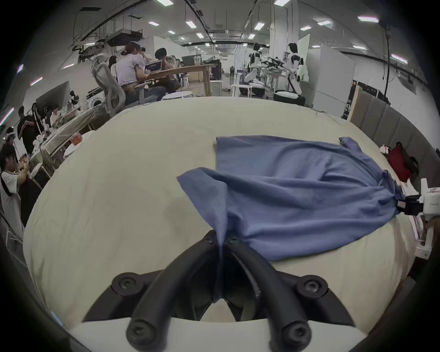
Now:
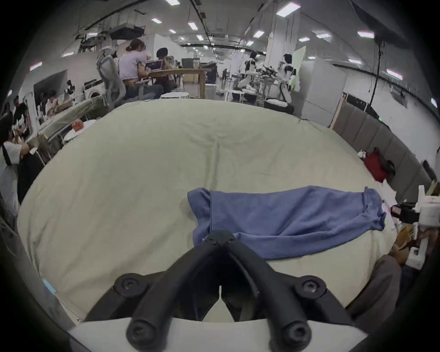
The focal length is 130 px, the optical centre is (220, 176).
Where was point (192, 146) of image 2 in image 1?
[188, 163]
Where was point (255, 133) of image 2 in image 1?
[271, 134]
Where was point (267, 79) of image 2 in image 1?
[273, 71]
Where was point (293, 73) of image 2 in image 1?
[301, 63]
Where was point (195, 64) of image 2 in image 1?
[196, 61]
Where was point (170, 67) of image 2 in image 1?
[171, 67]
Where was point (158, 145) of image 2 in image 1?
[146, 164]
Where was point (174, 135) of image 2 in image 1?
[167, 146]
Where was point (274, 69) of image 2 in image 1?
[280, 60]
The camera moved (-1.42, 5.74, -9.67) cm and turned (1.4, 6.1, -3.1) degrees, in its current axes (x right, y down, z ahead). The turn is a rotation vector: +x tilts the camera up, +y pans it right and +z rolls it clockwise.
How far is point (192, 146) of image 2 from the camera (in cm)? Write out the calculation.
Match in image 1: (188, 163)
Lens distortion: small
Corrected for the turn = (188, 163) rotated by (-1.4, -6.1, 3.1) degrees = (174, 164)
Shift in x = 174 - 192 = -18 px
Pixels from centre = 174 - 220 = -46 px
Depth = (focal length * move right - pixels from centre * move ahead) / shift = (130 * (-1.42) - (-46) * (-9.67)) / (-18) = (-184.6 - 444.82) / (-18) = -629.42 / (-18) = 35.0 cm
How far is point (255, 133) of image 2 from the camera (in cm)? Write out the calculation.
Match in image 1: (271, 134)
Lens distortion: too large to triangulate
Depth by eye: about 48.1 cm
